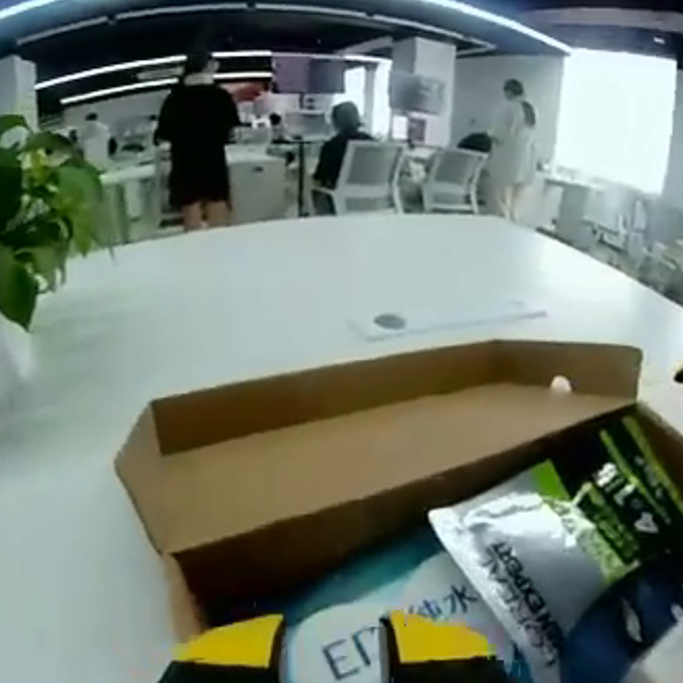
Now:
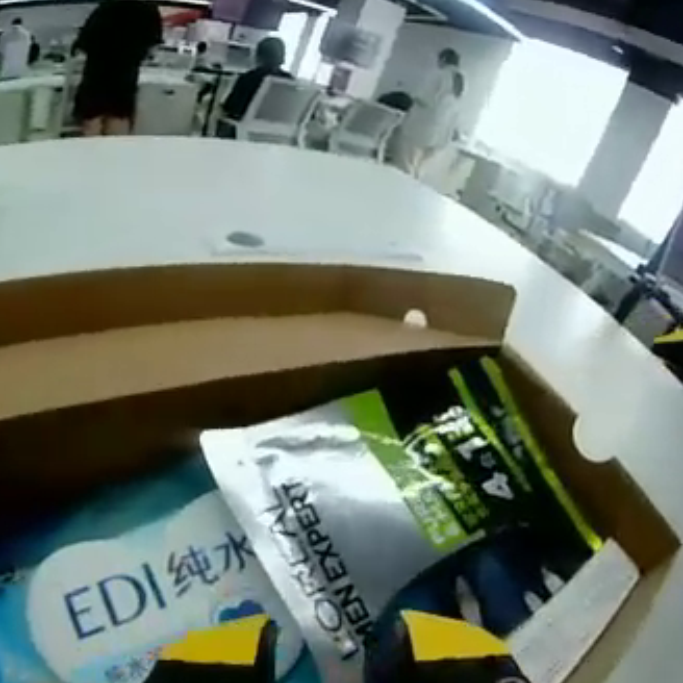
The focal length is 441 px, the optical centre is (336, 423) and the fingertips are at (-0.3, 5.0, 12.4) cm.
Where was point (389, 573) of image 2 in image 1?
[574, 601]
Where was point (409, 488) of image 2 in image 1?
[581, 534]
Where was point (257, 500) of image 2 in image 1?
[476, 559]
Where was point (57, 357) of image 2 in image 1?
[274, 455]
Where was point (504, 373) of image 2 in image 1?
[642, 427]
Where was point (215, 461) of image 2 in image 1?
[442, 534]
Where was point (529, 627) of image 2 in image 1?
[675, 632]
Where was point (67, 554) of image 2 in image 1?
[323, 615]
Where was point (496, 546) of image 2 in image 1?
[648, 572]
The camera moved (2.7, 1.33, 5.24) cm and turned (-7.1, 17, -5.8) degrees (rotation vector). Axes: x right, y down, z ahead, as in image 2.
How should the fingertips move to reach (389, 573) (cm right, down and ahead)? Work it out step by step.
Same point in image 1: (574, 601)
Lens distortion: too large to triangulate
Estimated depth ≈ 14.7 cm
Right of the camera ≈ 1.8 cm
Down from the camera ≈ 5.2 cm
From the fingertips = (right, down, depth) - fingertips = (1.8, 5.2, 14.7) - (-0.3, 5.0, 12.4) = (2.1, 0.2, 2.3) cm
Would closing now pinch that exact spot? no
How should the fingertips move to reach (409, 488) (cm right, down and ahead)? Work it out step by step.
Same point in image 1: (581, 534)
Lens distortion: too large to triangulate
Estimated depth ≈ 17.1 cm
Right of the camera = (x - centre x) * depth / focal length = (409 - 336) * 17.1 / 441 = 2.8 cm
Down from the camera = (y - centre y) * depth / focal length = (488 - 423) * 17.1 / 441 = 2.5 cm
From the fingertips = (right, down, depth) - fingertips = (2.8, 2.5, 17.1) - (-0.3, 5.0, 12.4) = (3.1, -2.5, 4.7) cm
Would closing now pinch that exact spot? no
